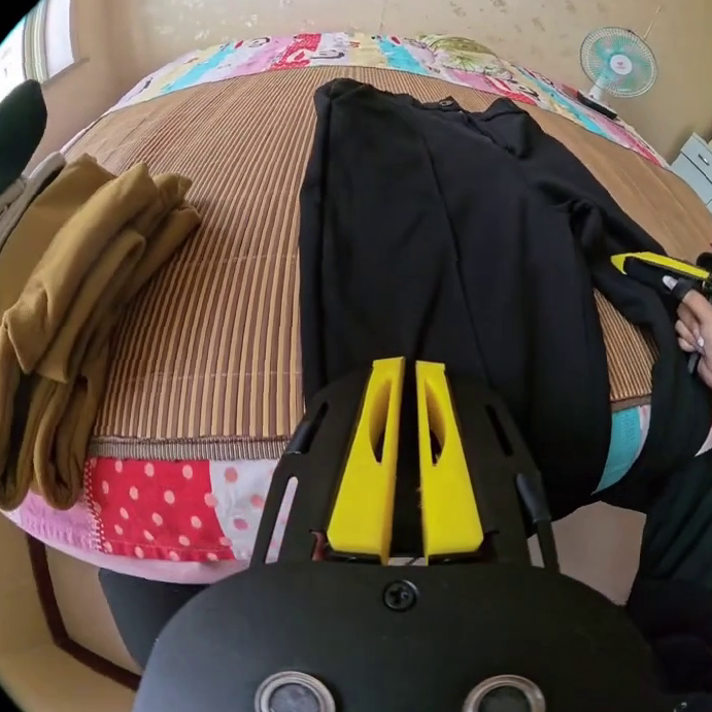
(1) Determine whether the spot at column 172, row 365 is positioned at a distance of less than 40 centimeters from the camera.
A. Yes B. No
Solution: A
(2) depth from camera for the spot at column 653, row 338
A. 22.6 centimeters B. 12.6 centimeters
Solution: A
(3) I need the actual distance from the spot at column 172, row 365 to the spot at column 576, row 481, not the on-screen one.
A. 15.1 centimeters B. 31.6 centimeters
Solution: B
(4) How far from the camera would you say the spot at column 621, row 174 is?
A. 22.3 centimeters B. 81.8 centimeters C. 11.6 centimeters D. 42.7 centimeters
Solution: D
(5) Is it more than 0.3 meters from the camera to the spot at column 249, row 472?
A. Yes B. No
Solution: B
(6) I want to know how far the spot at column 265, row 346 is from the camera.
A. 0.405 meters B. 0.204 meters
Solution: B
